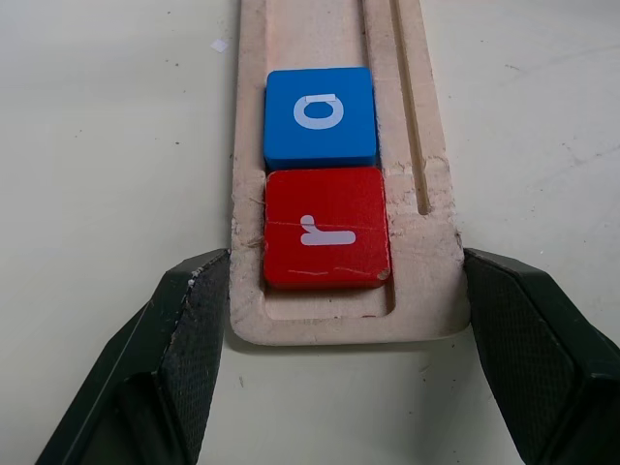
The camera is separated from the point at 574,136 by 11.8 centimetres.
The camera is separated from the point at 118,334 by 6.5 centimetres.
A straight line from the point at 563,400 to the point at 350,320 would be 4.6 centimetres long.
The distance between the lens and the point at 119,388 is 5.8 centimetres.
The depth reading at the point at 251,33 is 12.8 centimetres.
